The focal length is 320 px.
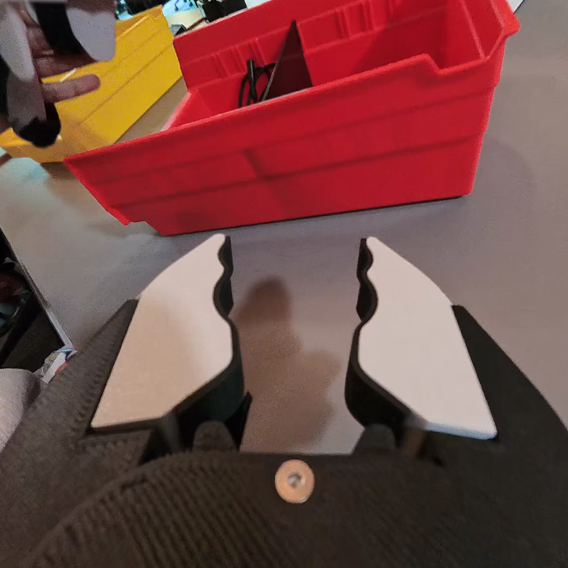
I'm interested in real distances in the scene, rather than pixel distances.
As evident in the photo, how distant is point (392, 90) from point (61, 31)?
0.27m

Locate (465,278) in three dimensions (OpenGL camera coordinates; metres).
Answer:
(0.106, 0.004, -0.182)

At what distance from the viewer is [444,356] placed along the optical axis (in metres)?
0.08

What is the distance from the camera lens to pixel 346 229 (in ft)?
0.78

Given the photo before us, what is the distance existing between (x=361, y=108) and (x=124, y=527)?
17.8 centimetres

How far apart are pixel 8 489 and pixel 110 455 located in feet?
0.05

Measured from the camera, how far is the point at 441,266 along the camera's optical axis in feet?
0.63

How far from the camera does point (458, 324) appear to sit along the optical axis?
86mm

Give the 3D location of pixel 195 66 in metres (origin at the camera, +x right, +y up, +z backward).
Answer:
(-0.097, 0.245, -0.348)

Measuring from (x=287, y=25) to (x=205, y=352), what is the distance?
349 millimetres

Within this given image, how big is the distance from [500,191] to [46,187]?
596 millimetres

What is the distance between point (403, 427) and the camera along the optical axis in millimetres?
68

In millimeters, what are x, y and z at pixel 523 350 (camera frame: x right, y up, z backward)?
(115, -31, -153)

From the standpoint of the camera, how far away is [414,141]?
173 mm

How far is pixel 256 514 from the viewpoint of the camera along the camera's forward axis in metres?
0.05

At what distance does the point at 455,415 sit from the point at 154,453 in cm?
5.8

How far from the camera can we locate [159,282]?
3.98 inches

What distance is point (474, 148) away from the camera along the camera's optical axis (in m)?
0.17
